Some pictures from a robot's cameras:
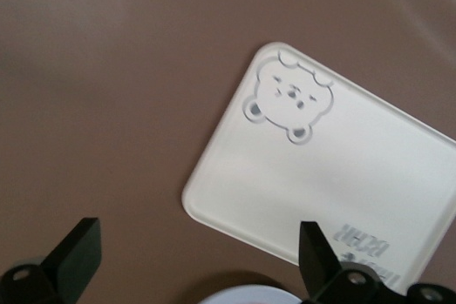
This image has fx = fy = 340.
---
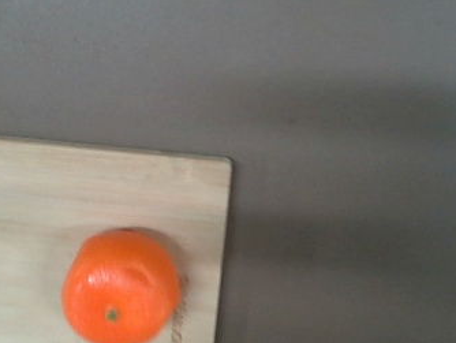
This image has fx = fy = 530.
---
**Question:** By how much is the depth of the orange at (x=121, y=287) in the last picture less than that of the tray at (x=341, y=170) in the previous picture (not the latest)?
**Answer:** 16.5cm

